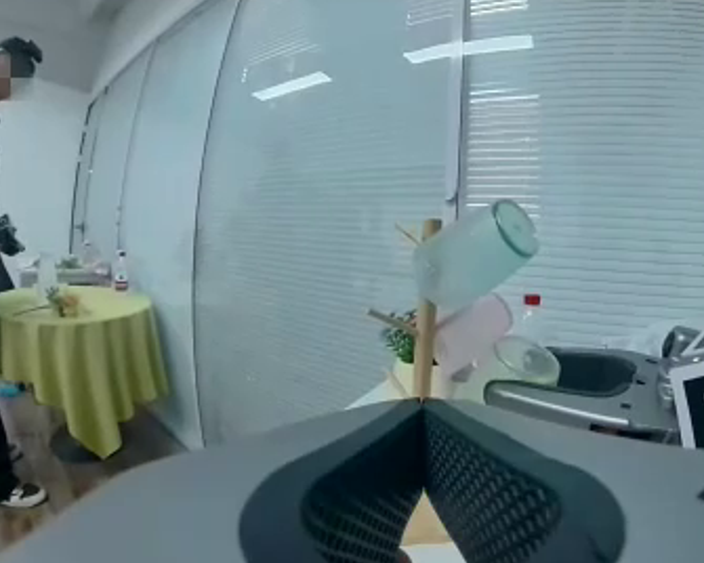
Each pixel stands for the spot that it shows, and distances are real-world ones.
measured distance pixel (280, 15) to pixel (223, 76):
37.2 cm
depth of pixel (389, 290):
81.4 cm
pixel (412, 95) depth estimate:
72.7 cm
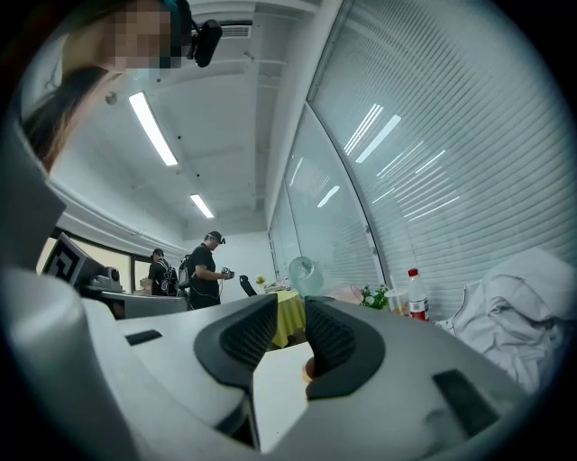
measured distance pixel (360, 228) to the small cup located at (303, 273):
54.1 cm
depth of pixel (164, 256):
309.5 cm
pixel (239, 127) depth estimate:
199.7 cm
